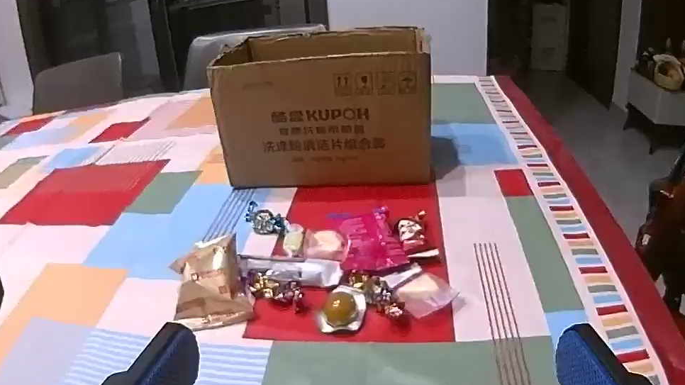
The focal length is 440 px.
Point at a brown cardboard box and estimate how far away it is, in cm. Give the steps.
Pixel: (329, 105)
Opposite edges: (214, 110), (430, 104)
Apparent size = √((430 − 214)² + (110 − 104)²) = 216 px
Actual size ≈ 22.8 cm
Depth = focal length × actual size / apparent size = 440 × 22.8 / 216 = 46.4 cm
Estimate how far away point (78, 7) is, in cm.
158.1
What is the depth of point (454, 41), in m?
1.550
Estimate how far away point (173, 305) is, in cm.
33.4
